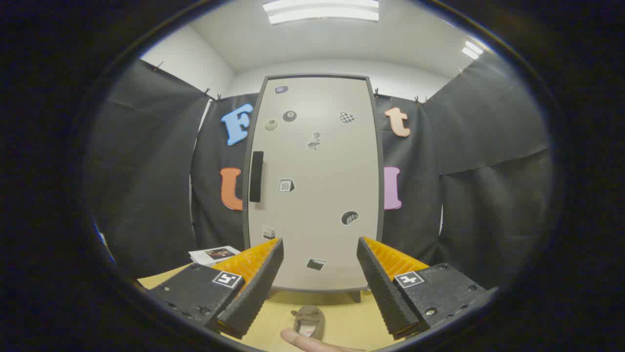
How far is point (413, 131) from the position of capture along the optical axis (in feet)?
3.118

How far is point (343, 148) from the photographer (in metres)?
0.422

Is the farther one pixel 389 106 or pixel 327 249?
pixel 389 106

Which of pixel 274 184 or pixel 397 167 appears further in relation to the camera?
pixel 397 167

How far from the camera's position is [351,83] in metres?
0.462

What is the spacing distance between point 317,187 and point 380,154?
206mm

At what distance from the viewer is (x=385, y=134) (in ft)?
3.229

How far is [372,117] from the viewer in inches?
17.09

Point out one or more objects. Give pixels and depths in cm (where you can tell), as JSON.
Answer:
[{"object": "yellow tabletop", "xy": [342, 322]}, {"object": "small brown slipper-like shoe", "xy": [309, 320]}, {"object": "tall pale cabinet door", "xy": [312, 181], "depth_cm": 41.0}]

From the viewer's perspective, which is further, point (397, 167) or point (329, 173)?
point (397, 167)

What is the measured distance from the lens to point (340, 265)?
0.377 metres

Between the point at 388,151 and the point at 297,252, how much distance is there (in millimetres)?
909

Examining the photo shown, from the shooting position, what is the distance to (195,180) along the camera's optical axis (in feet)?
2.894

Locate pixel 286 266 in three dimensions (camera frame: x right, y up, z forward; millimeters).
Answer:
(-89, -296, 381)

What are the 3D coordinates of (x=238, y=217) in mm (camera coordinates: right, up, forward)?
(-477, -277, 836)

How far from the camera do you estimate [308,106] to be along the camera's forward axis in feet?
1.467

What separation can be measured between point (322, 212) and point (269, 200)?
144mm

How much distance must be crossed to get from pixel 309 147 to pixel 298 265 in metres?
0.383
